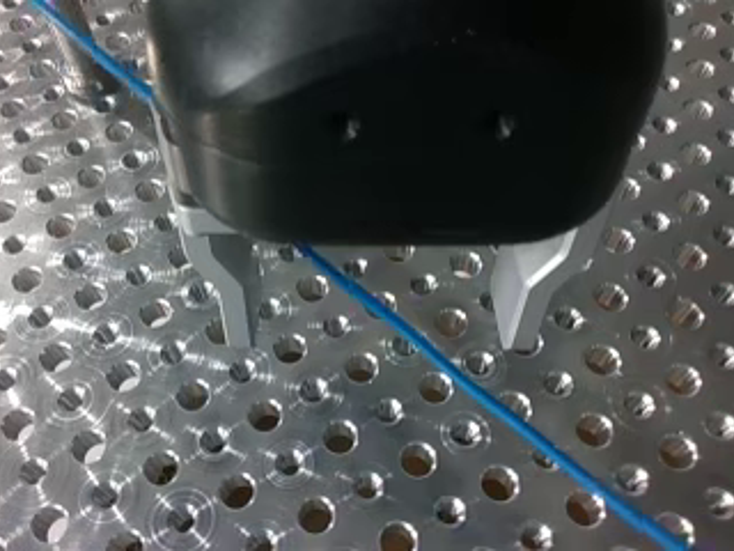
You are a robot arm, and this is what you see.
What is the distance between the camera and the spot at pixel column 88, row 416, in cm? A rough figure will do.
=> I'd say 18 cm.
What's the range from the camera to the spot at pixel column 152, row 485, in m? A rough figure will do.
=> I'd say 0.17 m.
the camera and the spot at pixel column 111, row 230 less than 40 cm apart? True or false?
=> true
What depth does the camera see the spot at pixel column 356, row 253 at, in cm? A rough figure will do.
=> Depth: 20 cm.
